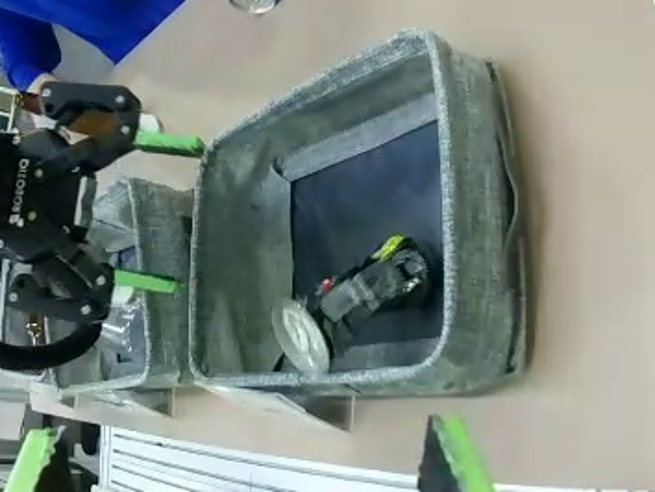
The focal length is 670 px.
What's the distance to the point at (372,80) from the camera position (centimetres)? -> The camera is 48.0 centimetres from the point at (372,80).
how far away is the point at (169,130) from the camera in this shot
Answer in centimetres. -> Approximately 86.4 centimetres.
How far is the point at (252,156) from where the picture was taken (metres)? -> Its depth is about 0.616 metres.
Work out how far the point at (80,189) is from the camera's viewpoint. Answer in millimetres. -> I'd estimate 373 millimetres.
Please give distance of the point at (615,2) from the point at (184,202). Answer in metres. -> About 0.483 metres.
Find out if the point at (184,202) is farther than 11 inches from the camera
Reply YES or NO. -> YES
